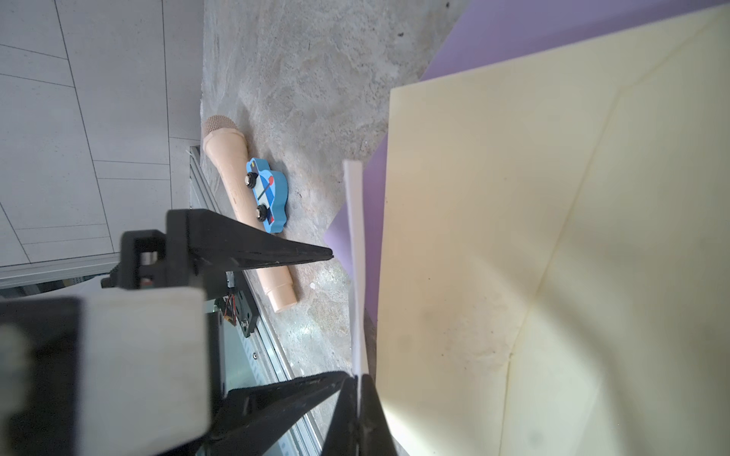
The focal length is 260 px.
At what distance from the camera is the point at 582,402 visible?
0.313 feet

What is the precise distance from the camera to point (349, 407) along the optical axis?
0.240 feet

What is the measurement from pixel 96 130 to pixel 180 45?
21.1cm

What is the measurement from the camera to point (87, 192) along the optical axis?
1.707 feet

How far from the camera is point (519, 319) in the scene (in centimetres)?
11.0

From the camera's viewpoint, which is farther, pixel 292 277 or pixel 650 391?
pixel 292 277

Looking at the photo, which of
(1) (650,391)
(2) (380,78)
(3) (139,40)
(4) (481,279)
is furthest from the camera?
(3) (139,40)

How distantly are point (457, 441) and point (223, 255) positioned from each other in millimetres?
159

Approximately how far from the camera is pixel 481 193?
0.381 ft

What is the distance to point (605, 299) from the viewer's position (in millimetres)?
87

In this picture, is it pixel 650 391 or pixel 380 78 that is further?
pixel 380 78

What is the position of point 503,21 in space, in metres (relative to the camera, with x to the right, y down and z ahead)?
(0.062, -0.086, 0.105)

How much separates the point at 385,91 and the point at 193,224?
12.8cm

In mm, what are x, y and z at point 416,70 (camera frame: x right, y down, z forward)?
(35, -89, 138)

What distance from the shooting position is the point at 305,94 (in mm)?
219

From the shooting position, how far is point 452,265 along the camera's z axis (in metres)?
0.132

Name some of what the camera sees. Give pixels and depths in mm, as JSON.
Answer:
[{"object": "envelope", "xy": [553, 236], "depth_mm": 97}, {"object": "blue toy car", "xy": [268, 193], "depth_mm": 261}, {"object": "purple sheet", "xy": [553, 35], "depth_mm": 93}]

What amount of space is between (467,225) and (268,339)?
322 mm
